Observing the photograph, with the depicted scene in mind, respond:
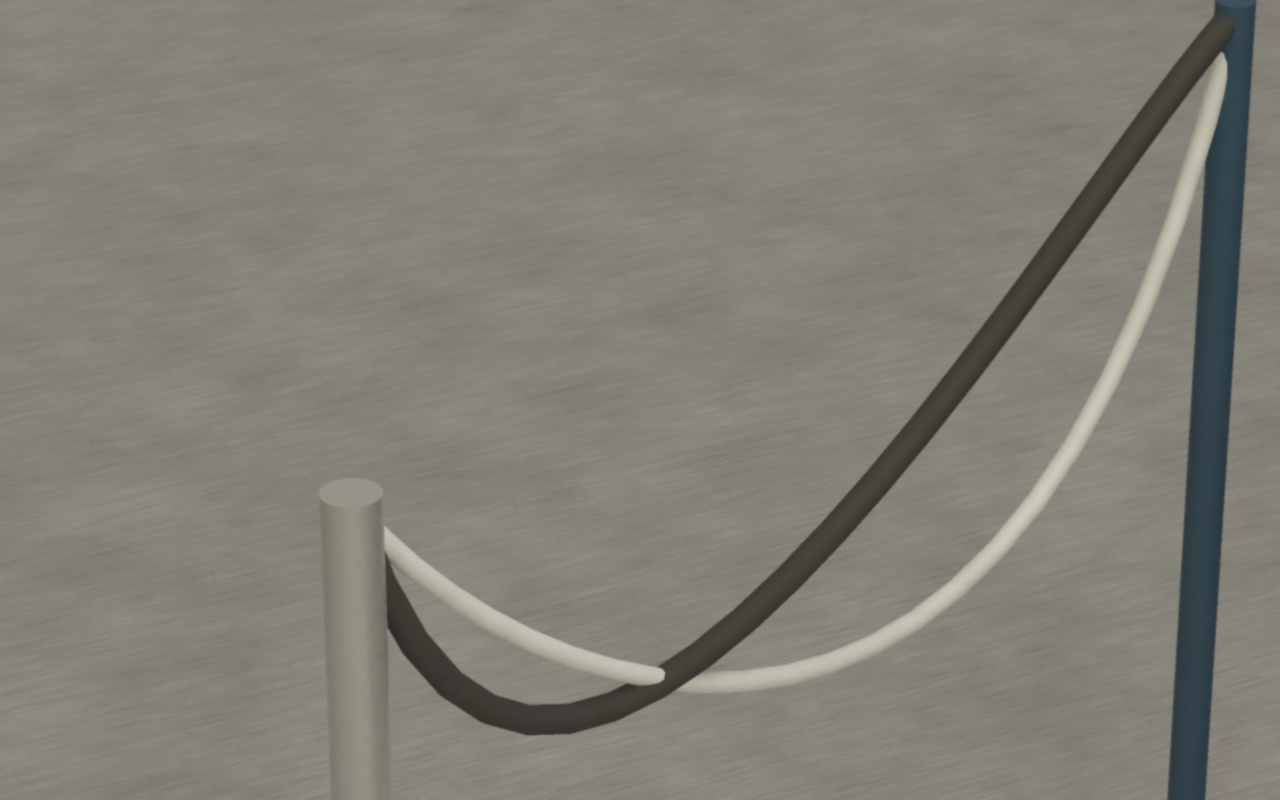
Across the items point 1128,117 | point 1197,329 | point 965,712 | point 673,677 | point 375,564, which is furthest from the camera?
point 1128,117

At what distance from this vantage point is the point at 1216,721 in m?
1.93

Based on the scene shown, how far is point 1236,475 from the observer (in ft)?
7.02

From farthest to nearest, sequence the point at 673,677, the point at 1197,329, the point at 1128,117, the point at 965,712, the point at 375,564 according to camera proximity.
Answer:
the point at 1128,117
the point at 965,712
the point at 1197,329
the point at 673,677
the point at 375,564

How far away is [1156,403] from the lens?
7.246ft

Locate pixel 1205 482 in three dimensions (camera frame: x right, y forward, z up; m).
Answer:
(0.207, 1.620, -0.030)

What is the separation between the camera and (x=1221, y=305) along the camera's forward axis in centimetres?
158.8

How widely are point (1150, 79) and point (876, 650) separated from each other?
111.7 centimetres

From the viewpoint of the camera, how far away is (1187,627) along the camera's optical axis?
1649 millimetres

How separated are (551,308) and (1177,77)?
813mm

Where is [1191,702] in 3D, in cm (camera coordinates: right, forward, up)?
(20.7, 166.2, -11.4)

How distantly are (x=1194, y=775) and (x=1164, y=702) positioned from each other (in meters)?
0.27

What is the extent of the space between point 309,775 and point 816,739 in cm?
22.0

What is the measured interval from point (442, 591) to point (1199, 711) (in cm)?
40.3

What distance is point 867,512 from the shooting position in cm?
149.6

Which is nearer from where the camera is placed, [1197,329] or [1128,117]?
[1197,329]

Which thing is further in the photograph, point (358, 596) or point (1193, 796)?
point (1193, 796)

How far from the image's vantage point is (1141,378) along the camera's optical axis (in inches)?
87.95

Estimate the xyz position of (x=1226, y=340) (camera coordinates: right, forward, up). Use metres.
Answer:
(0.212, 1.595, 0.021)

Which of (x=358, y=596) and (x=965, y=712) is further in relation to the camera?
(x=965, y=712)

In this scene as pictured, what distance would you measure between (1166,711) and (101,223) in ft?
2.43

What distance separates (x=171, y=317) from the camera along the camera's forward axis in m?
2.30

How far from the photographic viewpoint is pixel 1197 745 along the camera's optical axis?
1.67 metres
